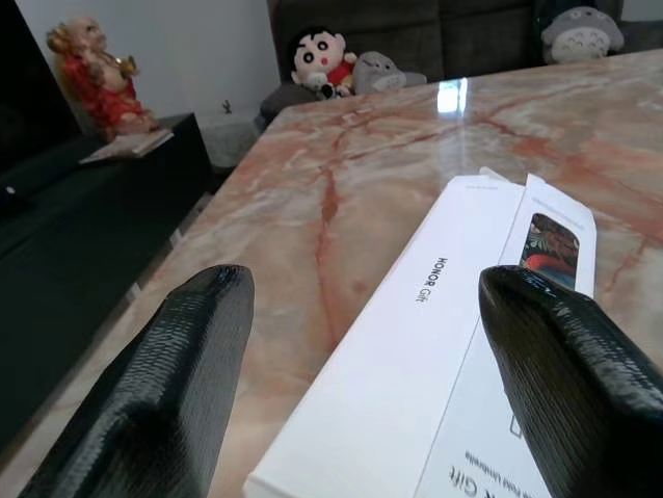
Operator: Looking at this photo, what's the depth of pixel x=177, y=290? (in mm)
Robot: 82 millimetres.
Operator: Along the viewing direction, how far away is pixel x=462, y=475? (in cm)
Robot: 15.2 centimetres.
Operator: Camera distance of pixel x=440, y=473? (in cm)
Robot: 15.1 centimetres.
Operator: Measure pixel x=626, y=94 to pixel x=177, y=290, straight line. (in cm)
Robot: 69.6 centimetres.
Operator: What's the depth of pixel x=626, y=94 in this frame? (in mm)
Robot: 576 millimetres.
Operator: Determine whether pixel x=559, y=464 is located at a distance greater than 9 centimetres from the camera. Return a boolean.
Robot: False
